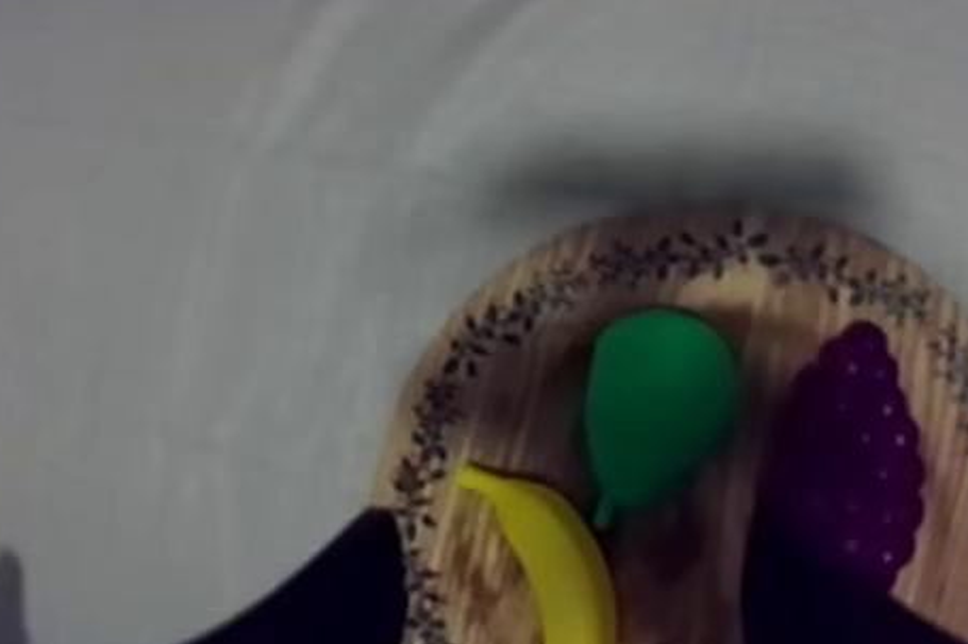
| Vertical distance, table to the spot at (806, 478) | 5 centimeters. |
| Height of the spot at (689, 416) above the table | 4 centimeters. |
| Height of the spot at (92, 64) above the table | 0 centimeters. |
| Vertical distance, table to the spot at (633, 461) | 4 centimeters. |
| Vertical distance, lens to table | 36 centimeters. |
